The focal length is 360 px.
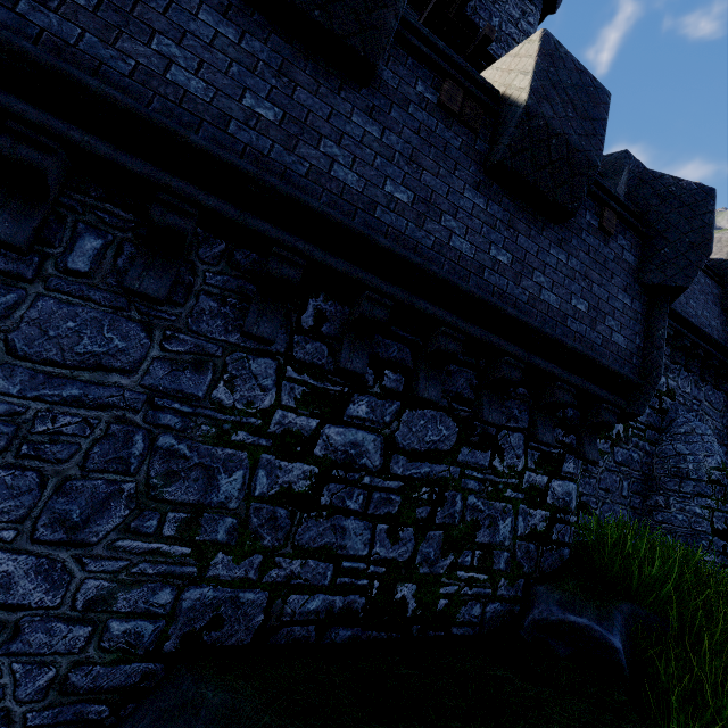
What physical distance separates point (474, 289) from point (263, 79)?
2914 millimetres

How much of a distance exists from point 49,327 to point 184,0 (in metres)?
2.96

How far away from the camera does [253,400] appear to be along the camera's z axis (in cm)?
352

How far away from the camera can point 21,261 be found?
2855 mm

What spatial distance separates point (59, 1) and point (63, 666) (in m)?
4.98

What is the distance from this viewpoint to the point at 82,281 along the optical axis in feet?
9.89

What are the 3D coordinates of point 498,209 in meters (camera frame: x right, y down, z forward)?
(1.66, -1.90, 4.48)

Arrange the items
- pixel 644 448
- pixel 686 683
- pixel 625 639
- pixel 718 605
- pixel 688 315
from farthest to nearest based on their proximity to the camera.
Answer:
pixel 688 315 → pixel 644 448 → pixel 718 605 → pixel 625 639 → pixel 686 683

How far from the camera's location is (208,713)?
101 inches

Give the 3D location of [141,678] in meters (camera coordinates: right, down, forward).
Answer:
(-1.81, 2.56, 2.96)

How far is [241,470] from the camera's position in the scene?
11.2ft

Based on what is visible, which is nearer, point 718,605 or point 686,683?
point 686,683

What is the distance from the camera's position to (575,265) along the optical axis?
503cm

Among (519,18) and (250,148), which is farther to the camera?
(519,18)

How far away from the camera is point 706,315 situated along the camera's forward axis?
1219 cm

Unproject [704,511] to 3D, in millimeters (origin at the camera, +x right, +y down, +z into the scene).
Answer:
(9294, 4018, 9930)

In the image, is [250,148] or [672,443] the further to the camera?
[672,443]

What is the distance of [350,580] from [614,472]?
966 centimetres

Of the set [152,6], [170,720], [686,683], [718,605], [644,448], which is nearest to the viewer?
[170,720]

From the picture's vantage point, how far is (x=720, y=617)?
14.3 ft

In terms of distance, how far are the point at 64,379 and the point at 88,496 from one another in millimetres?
957

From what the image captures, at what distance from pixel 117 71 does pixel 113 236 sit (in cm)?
124

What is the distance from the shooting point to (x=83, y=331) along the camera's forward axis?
299 cm
